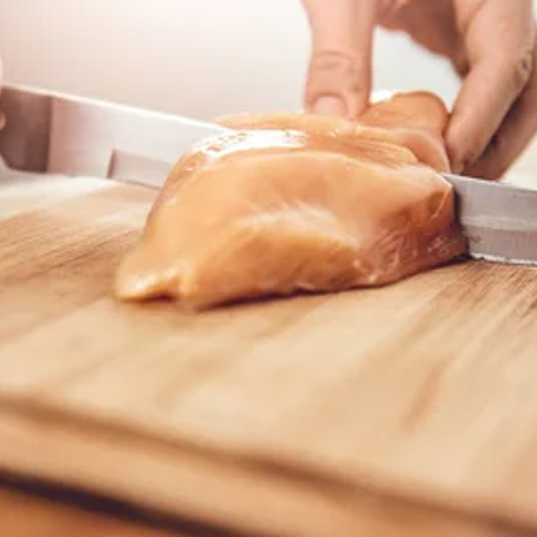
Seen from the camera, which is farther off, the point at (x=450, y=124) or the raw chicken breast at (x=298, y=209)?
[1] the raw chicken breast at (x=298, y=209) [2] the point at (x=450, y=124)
[2]
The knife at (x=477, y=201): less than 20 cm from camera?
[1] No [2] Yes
[1]
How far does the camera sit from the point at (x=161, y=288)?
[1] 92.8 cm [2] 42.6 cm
[2]
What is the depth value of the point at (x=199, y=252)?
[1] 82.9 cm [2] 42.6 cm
[2]
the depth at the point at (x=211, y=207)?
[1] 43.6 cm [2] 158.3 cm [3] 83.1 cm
[1]
